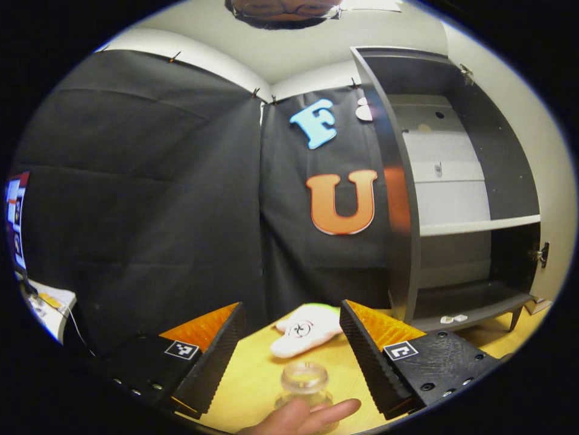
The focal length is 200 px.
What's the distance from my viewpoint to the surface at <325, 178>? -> approx. 85.6 centimeters
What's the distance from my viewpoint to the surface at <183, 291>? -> approx. 64.2 centimeters
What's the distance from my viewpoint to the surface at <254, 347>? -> approx. 38.2 centimeters
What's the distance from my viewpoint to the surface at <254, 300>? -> approx. 83.0 centimeters
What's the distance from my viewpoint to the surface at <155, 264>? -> approx. 58.7 centimeters
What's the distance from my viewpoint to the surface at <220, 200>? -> approx. 80.0 centimeters
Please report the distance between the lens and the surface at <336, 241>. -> approx. 77.8 centimeters
